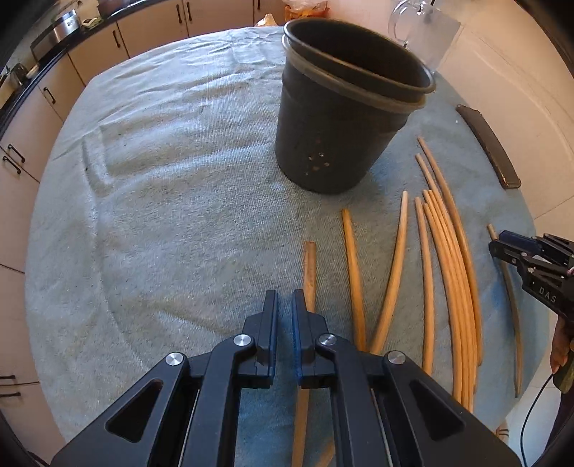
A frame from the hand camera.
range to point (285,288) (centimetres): 13.4
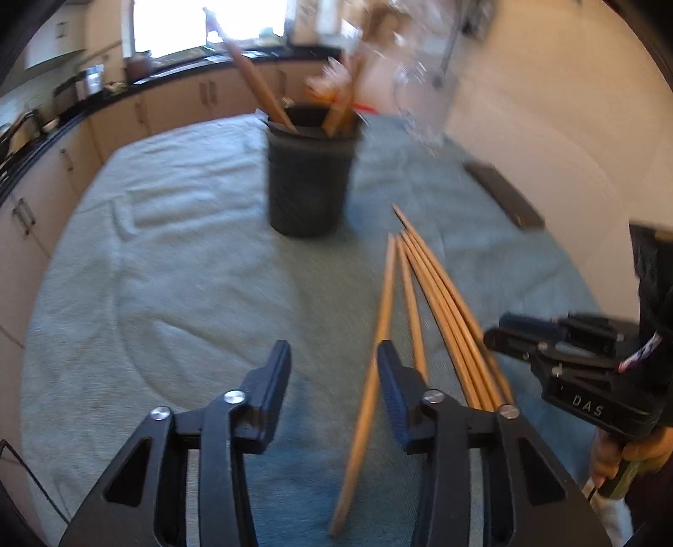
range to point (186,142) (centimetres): 34.1
